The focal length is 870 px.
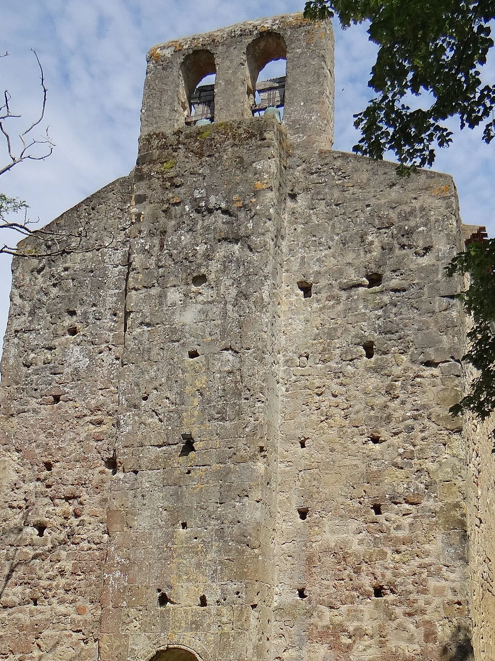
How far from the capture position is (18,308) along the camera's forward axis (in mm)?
14002

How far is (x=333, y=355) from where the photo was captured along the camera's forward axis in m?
11.8

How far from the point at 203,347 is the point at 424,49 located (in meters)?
6.02

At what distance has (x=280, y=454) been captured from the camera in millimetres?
11528

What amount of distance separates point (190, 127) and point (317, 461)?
224 inches

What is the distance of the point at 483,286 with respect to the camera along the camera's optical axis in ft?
24.5

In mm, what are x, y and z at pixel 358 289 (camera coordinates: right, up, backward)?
(1532, 565, -11963)

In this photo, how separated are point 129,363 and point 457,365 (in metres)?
4.61

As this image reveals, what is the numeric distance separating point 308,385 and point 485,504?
299 cm

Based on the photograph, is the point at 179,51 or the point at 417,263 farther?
the point at 179,51

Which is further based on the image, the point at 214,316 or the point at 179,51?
the point at 179,51

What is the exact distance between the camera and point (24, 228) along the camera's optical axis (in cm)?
1117

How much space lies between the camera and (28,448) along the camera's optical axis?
42.6 feet

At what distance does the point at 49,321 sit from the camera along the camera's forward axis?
1369 cm

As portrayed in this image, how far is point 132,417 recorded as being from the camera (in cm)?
1208

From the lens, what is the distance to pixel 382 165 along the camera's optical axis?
12.5 m

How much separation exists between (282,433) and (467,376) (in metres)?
2.60

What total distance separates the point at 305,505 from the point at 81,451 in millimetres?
3554

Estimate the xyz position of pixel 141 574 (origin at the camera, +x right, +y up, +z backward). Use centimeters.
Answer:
(-136, -315, -1106)

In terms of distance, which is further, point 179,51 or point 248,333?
point 179,51

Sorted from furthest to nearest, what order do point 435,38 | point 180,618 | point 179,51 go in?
point 179,51 → point 180,618 → point 435,38

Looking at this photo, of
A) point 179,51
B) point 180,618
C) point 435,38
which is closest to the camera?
point 435,38

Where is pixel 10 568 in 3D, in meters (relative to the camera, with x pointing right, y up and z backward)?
(-3.39, -3.40, -12.36)
